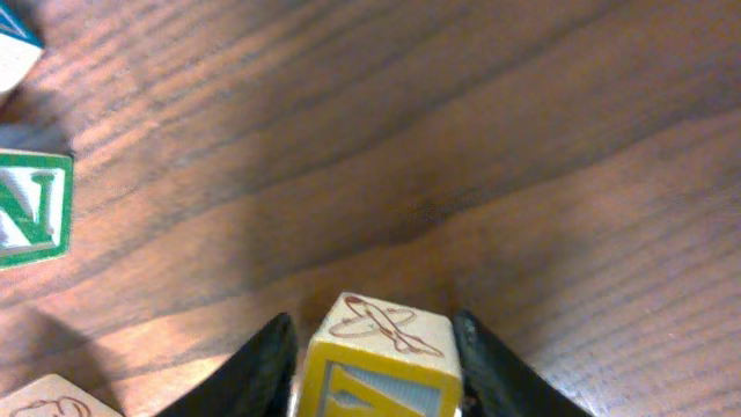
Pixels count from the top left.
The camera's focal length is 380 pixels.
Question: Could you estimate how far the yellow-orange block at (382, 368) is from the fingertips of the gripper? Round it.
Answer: 1in.

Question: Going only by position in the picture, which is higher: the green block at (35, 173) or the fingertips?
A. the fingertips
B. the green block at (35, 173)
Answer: B. the green block at (35, 173)

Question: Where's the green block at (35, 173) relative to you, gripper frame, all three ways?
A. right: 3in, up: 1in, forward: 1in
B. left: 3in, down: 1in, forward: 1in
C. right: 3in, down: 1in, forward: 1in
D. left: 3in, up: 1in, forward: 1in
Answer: D. left: 3in, up: 1in, forward: 1in

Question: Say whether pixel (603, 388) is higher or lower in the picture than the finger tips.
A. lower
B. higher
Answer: A. lower

